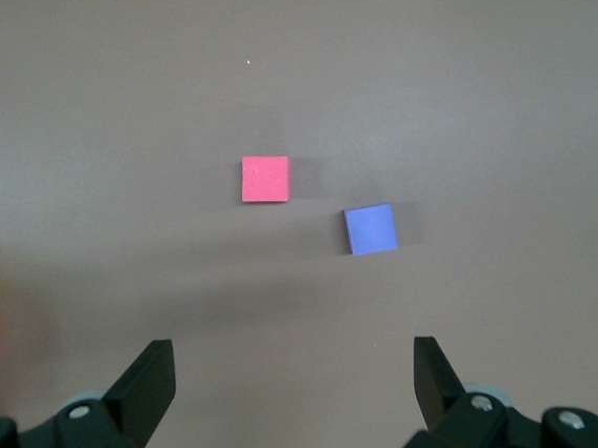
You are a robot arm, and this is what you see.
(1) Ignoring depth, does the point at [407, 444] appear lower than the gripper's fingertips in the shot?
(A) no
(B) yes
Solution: B
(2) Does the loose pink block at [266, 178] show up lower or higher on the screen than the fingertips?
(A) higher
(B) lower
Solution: A
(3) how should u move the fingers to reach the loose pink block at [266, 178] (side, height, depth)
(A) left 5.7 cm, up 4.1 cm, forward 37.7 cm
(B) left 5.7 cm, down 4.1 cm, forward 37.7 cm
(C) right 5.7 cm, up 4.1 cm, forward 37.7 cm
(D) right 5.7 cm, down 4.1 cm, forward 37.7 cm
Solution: A
